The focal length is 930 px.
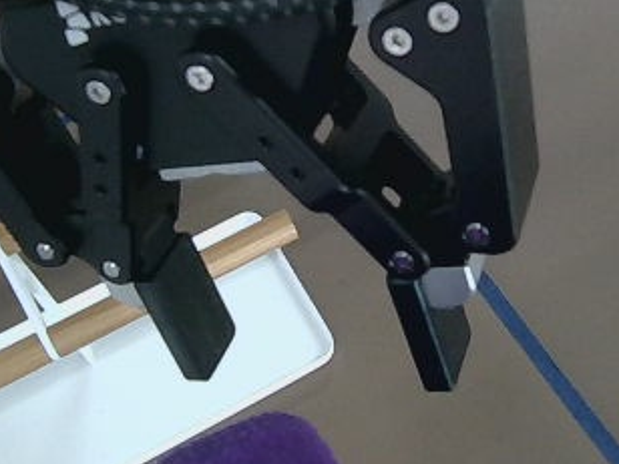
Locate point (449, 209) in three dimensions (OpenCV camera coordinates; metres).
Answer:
(0.030, -0.005, 0.198)

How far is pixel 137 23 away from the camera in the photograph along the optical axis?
0.581 ft

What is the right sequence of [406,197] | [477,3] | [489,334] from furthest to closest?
[489,334] → [406,197] → [477,3]

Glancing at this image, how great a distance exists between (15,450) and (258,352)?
0.454 ft

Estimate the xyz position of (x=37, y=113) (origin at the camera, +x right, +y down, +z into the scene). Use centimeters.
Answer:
(-6.4, -2.8, 21.9)

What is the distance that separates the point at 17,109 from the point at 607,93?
44.3cm

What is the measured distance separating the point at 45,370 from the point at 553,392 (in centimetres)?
27.7

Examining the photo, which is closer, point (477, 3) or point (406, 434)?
point (477, 3)

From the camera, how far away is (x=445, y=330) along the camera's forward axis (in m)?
0.219

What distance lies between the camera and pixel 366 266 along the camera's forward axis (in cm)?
53.1

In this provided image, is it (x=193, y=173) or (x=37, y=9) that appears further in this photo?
(x=193, y=173)

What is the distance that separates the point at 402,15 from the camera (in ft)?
0.546

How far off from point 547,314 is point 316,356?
128mm

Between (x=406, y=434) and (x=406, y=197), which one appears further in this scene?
(x=406, y=434)

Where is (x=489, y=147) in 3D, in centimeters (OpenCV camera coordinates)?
(3.5, -1.6, 17.8)

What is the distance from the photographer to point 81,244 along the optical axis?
0.752 feet

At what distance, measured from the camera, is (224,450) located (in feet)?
0.542

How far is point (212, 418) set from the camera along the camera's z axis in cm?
49.5

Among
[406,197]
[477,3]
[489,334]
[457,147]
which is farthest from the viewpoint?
[489,334]

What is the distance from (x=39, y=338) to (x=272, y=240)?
0.111 m

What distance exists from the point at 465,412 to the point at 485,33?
34.6 cm

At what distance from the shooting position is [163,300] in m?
0.234

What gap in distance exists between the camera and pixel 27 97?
0.216 metres
